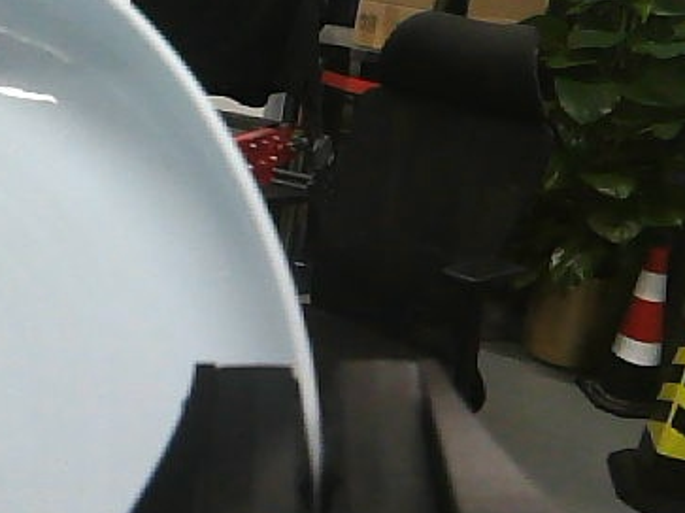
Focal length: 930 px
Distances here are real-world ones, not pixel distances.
| Euclidean the spot at pixel (150,106)–the spot at pixel (65,227) | 0.03m |
| the spot at pixel (684,447) distance from lens | 2.32m |
| range to the spot at pixel (412,76) | 1.99m |
| measured distance the spot at pixel (408,68) to the spot at pixel (355,234) | 0.38m |
| Euclidean distance the spot at pixel (412,76) to the spot at pixel (684,447) | 1.11m |
